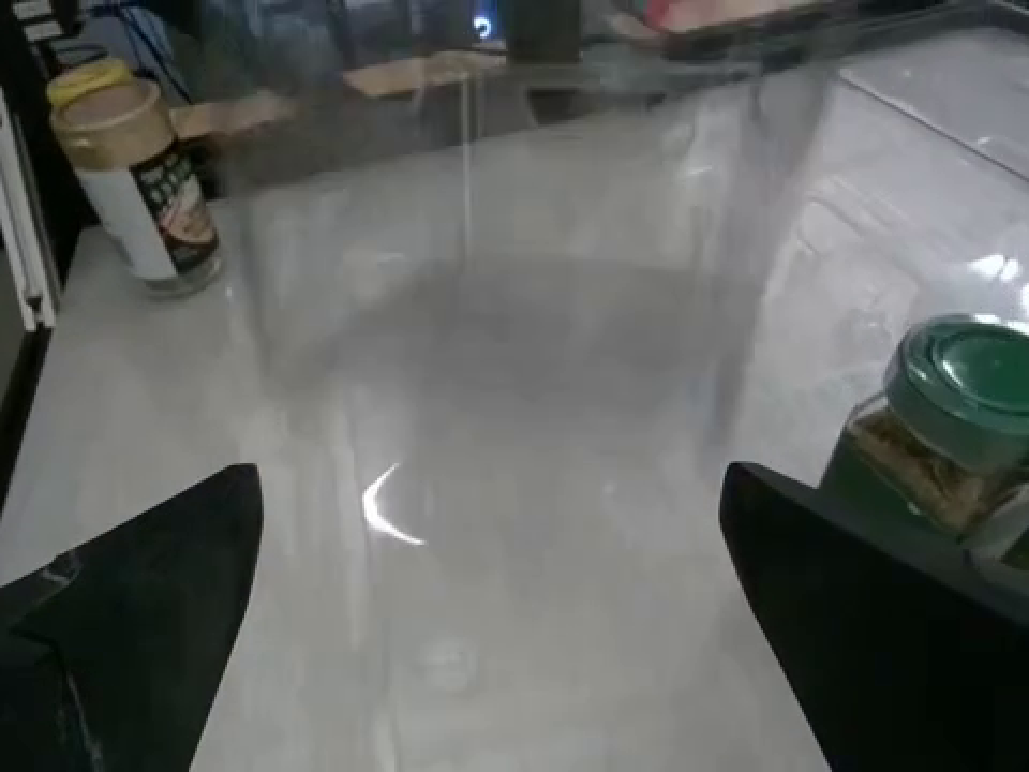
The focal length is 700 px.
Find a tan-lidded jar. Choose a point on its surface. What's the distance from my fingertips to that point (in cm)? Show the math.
Where the fingertips would meet: pixel (507, 504), depth ~ 10.9 cm
Tan-lidded jar: pixel (114, 131), depth ~ 36.1 cm
Forward = object depth - fingertip depth = 36.1 - 10.9 = 25.2 cm
Right of the fingertips ~ -18.0 cm
Down from the fingertips ~ -15.1 cm
Distance = sqrt(forward**2 + right**2 + down**2) = sqrt(25.2**2 + (-18.0)**2 + (-15.1)**2) = 34.5 cm
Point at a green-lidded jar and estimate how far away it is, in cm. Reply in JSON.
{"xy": [957, 447], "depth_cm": 17.7}
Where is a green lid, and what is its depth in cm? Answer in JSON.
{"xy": [995, 389], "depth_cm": 17.3}
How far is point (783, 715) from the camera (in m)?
0.225
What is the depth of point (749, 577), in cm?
10.0
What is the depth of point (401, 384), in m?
0.352
